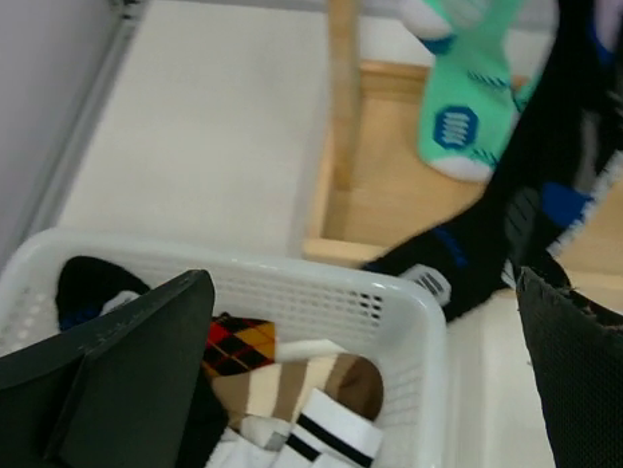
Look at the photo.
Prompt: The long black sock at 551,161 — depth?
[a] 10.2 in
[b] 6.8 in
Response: a

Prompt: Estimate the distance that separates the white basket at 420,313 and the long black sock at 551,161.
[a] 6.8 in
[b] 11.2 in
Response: a

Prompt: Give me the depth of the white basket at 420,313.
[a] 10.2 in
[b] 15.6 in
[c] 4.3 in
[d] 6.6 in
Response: b

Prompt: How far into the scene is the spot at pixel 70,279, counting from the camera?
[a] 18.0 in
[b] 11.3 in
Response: a

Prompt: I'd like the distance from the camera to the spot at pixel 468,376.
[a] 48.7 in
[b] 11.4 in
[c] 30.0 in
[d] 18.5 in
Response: d

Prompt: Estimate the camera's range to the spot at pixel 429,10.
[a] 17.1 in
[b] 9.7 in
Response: a

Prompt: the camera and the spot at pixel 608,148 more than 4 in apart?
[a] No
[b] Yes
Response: b

